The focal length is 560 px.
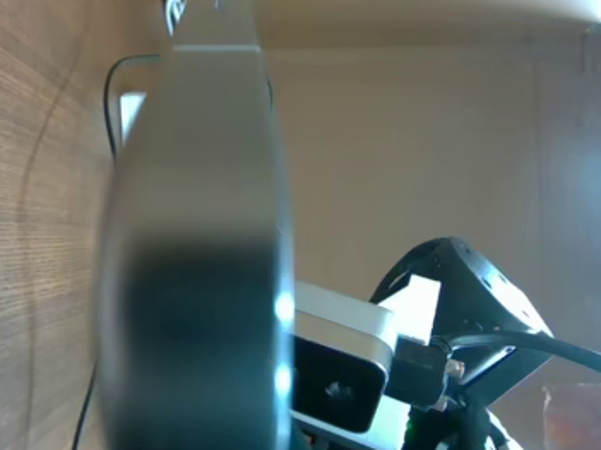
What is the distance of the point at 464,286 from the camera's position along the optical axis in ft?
0.845

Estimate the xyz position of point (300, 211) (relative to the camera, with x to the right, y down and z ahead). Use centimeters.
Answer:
(-0.3, -2.5, 101.5)

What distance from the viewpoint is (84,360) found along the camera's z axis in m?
0.438

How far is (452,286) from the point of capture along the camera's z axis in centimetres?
26.0

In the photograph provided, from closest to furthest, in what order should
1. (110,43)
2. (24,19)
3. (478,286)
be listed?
(478,286) < (24,19) < (110,43)

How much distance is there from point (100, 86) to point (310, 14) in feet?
1.649

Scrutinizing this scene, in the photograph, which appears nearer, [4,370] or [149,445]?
[149,445]

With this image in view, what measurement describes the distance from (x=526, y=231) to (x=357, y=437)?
2.967 feet

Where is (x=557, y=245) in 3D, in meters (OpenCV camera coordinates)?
(0.444, 0.035, 1.032)

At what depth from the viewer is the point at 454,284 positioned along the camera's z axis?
26.0cm

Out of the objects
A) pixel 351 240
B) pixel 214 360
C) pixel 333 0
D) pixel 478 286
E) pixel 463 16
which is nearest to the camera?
pixel 214 360

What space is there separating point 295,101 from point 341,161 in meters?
0.137

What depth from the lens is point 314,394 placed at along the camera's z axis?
18.9cm

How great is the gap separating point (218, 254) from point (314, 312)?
13.1 cm

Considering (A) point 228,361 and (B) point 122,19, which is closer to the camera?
(A) point 228,361

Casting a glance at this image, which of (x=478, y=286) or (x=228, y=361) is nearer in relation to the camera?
(x=228, y=361)

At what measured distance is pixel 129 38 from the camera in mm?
587

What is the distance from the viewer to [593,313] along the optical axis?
40.76 inches

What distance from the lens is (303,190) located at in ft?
3.326

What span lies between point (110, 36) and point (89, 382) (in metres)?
0.321

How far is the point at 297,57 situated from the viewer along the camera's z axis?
3.318 feet

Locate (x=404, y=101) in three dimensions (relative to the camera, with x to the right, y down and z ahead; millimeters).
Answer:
(182, -220, 1017)

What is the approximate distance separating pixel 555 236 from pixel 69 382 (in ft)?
2.905
